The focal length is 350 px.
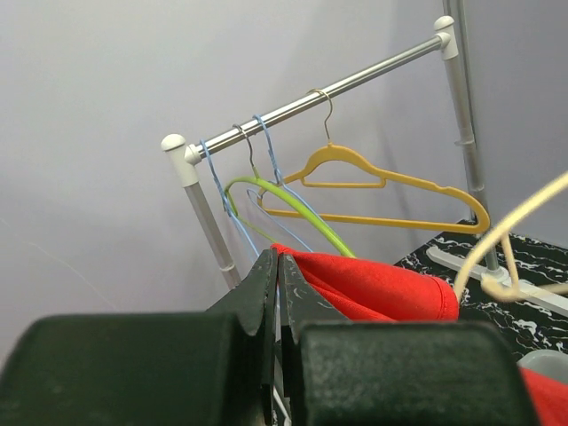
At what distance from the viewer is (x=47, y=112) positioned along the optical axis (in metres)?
0.557

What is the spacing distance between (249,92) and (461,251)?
684mm

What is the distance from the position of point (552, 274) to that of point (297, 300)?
893 mm

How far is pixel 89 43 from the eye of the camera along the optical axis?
0.559m

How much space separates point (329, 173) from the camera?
81.3cm

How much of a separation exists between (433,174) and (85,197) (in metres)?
0.841

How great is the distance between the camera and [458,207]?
1.034 metres

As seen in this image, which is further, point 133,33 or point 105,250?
point 105,250

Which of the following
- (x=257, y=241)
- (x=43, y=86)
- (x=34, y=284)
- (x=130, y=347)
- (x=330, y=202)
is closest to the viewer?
(x=130, y=347)

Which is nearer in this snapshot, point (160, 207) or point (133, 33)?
point (133, 33)

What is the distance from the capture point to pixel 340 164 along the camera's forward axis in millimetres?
818

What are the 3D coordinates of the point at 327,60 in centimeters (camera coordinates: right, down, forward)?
(9.2, -33.4, 74.0)

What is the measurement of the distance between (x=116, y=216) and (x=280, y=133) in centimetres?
36.4

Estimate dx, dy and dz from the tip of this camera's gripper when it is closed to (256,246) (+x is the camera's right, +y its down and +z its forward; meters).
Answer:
(-0.064, 0.048, 0.630)

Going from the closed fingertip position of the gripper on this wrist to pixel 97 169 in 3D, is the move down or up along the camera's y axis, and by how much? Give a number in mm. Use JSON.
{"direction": "up", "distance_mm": 101}

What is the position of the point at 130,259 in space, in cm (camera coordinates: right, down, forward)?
(-30.0, 8.4, 66.9)

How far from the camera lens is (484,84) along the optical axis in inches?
33.63

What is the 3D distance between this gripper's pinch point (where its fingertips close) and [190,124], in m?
0.571

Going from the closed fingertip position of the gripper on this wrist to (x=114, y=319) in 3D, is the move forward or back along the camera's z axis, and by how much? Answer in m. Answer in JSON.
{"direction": "back", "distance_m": 0.116}

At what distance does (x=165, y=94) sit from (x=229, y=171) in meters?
0.186

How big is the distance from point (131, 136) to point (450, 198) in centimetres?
85.9

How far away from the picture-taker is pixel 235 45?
2.151 ft

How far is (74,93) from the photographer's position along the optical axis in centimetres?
56.6

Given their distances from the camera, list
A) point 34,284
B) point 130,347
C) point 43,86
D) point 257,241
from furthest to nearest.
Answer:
point 257,241, point 34,284, point 43,86, point 130,347

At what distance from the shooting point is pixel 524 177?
34.55 inches

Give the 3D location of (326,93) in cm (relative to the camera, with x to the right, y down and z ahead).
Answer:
(5.8, -17.3, 48.8)

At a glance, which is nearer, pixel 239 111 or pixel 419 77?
pixel 239 111
